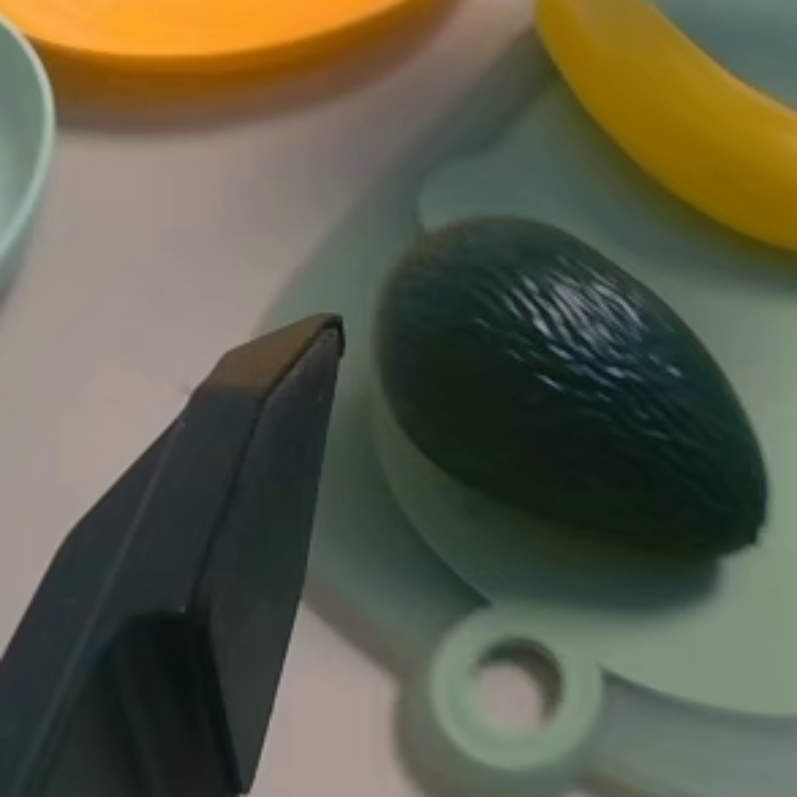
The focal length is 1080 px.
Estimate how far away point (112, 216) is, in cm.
31.0
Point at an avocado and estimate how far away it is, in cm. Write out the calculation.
Pixel: (539, 371)
Edge pixels: (384, 293), (766, 484)
Size in the image = sqrt((766 - 384)^2 + (484 - 293)^2) = 427 px
Physical size ≈ 8.7 cm
Distance from the camera = focal length * physical size / size in the image = 1080 * 8.7 / 427 = 22.0 cm
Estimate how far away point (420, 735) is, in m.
0.220
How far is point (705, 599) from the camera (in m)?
0.233
